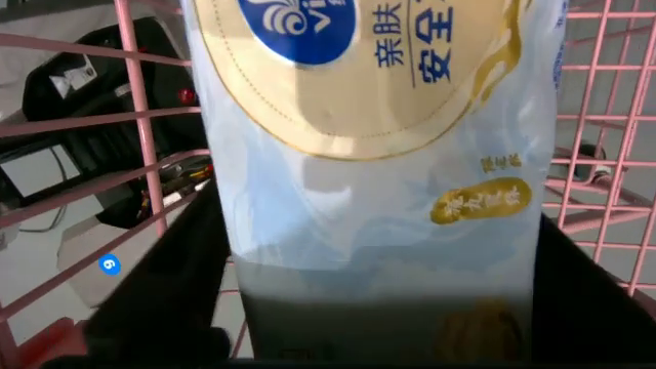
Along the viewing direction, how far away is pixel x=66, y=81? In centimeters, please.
Looks like 68.3 centimeters.
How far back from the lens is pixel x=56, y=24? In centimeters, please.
63.1 centimeters from the camera.
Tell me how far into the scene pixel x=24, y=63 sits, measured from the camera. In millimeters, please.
Looks like 670 millimeters.
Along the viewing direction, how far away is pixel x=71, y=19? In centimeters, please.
That's 62.6 centimeters.
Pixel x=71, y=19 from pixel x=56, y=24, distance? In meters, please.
They're about 0.030 meters apart.
